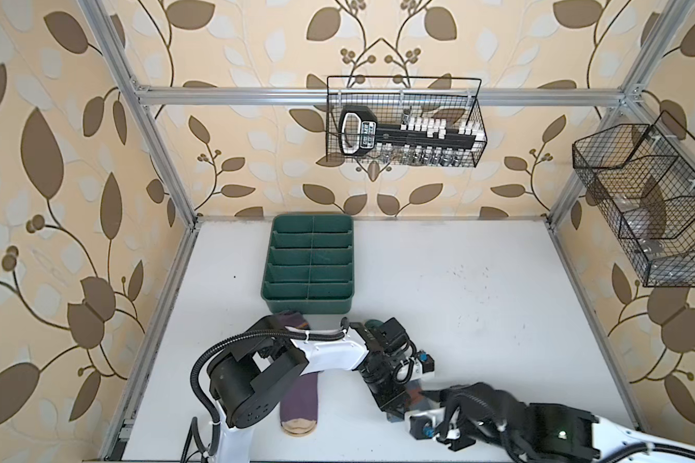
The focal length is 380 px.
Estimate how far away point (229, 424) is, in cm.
50.4
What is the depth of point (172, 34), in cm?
84.6
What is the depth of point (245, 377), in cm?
50.3
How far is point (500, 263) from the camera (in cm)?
111.0
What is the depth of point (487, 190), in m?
1.179
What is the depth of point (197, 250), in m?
1.168
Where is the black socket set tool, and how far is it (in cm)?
(360, 134), 85.2 cm
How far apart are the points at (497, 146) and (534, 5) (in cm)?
34.0
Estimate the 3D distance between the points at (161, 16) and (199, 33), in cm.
7.9
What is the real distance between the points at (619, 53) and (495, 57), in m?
0.275
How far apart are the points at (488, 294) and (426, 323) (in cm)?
19.1
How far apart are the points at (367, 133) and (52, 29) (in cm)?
62.2
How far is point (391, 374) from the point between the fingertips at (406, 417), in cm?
12.2
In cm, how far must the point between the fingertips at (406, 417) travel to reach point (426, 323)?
28.3
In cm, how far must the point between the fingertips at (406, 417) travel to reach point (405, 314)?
30.2
